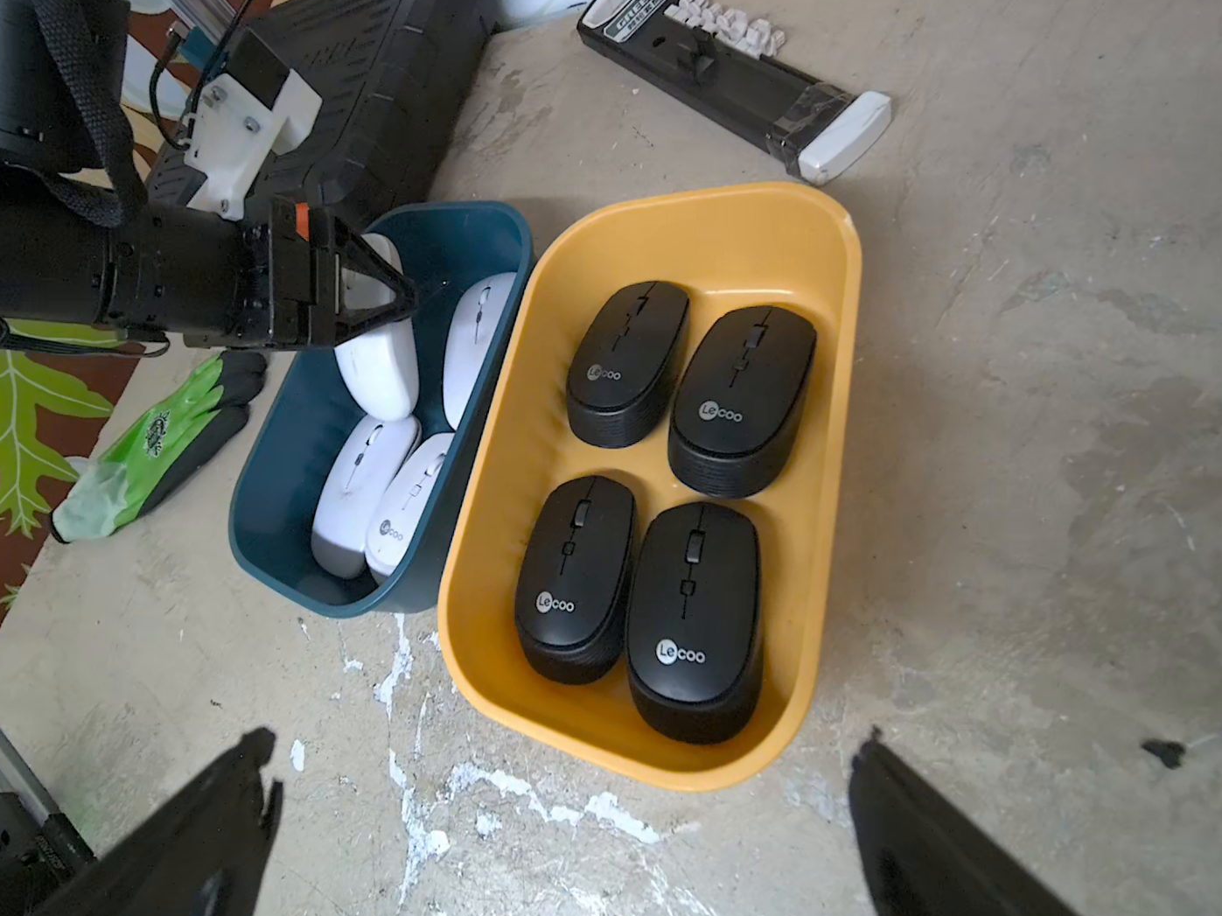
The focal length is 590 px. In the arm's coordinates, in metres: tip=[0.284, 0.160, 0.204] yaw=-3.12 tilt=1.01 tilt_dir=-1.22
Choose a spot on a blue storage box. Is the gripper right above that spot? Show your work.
Blue storage box: pixel (457, 241)
Where the gripper would land: (727, 773)
Gap right in the picture ~ -0.147 m
Gap up in the picture ~ 0.296 m
Picture right, in the arm's axes = (cos(yaw), sin(yaw)) = (cos(-3.12), sin(-3.12)) = (-1.000, -0.022)
Picture up, in the arm's axes = (-sin(yaw), cos(yaw)) = (0.022, -1.000)
Move = gap right * picture right + gap up * picture up = -0.147 * (-1.000, -0.022) + 0.296 * (0.022, -1.000) = (0.154, -0.293) m
New position = tip + move = (0.284, 0.160) + (0.154, -0.293) = (0.438, -0.133) m
Length of the move = sqrt(0.154**2 + (-0.293)**2) = 0.331 m
Lined up (within 0.02 m)? 0.331 >= 0.02, so no
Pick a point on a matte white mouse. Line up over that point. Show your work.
Matte white mouse: pixel (380, 442)
Where the gripper would land: (727, 773)
Gap right in the picture ~ -0.211 m
Gap up in the picture ~ 0.179 m
Picture right, in the arm's axes = (cos(yaw), sin(yaw)) = (cos(-3.12), sin(-3.12)) = (-1.000, -0.022)
Picture up, in the arm's axes = (-sin(yaw), cos(yaw)) = (0.022, -1.000)
Move = gap right * picture right + gap up * picture up = -0.211 * (-1.000, -0.022) + 0.179 * (0.022, -1.000) = (0.215, -0.174) m
New position = tip + move = (0.284, 0.160) + (0.215, -0.174) = (0.499, -0.014) m
Length of the move = sqrt(0.215**2 + (-0.174)**2) = 0.277 m
Lined up before the move (within 0.02 m)? 0.277 >= 0.02, so no
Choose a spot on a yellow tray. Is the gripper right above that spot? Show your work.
Yellow tray: pixel (748, 245)
Where the gripper would land: (727, 773)
Gap right in the picture ~ 0.034 m
Gap up in the picture ~ 0.224 m
Picture right, in the arm's axes = (cos(yaw), sin(yaw)) = (cos(-3.12), sin(-3.12)) = (-1.000, -0.022)
Picture up, in the arm's axes = (-sin(yaw), cos(yaw)) = (0.022, -1.000)
Move = gap right * picture right + gap up * picture up = 0.034 * (-1.000, -0.022) + 0.224 * (0.022, -1.000) = (-0.029, -0.225) m
New position = tip + move = (0.284, 0.160) + (-0.029, -0.225) = (0.255, -0.065) m
Length of the move = sqrt((-0.029)**2 + (-0.225)**2) = 0.227 m
Lined up (within 0.02 m)? 0.227 >= 0.02, so no
